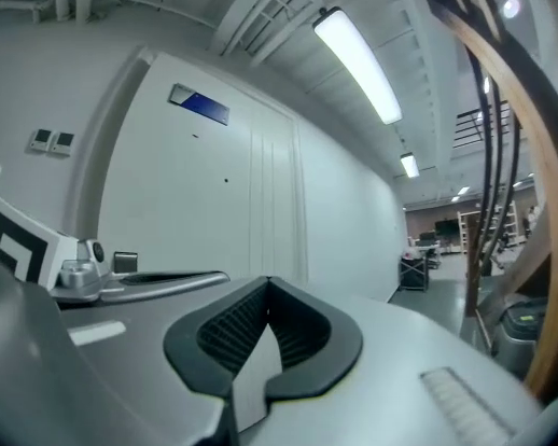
Going by depth from the camera, is the door at (191, 197) the nearer one relative to the surface at (345, 68)? Return JSON.

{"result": true}

Any idea how far the surface at (195, 96) is from the door at (191, 197) in centimeters? Return JSON.

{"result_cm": 45.6}

I'd like to know which is nearer the camera: the surface at (262, 298) or the surface at (120, 251). Return JSON.

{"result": "surface at (262, 298)"}

Tell me how far into the scene the surface at (311, 224) sits, measured from the camera. Measure in centimeters. Return JSON.

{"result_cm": 103.5}

distance camera the surface at (254, 233)
Measure in centimeters. Return JSON.

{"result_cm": 74.8}

Which one is more distant from the lens: the surface at (325, 275) or the surface at (195, 96)? Return JSON.

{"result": "surface at (325, 275)"}

